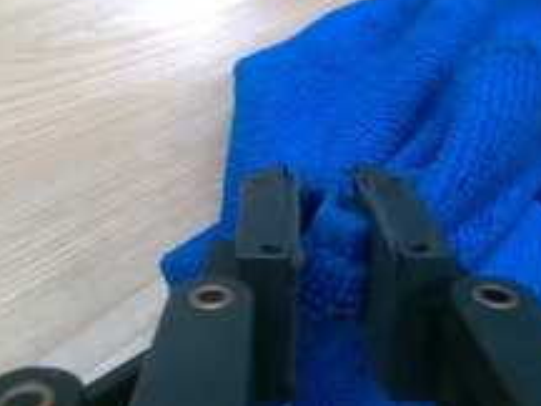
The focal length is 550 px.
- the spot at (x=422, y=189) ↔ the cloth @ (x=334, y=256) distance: 25mm
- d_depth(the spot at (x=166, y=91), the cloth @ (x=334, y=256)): 92mm
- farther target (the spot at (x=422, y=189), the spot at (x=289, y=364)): the spot at (x=422, y=189)
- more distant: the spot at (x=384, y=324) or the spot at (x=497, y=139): the spot at (x=497, y=139)
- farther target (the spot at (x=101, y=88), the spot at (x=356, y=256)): the spot at (x=101, y=88)
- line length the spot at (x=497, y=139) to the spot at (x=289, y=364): 64mm
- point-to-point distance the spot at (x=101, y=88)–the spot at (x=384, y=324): 140mm
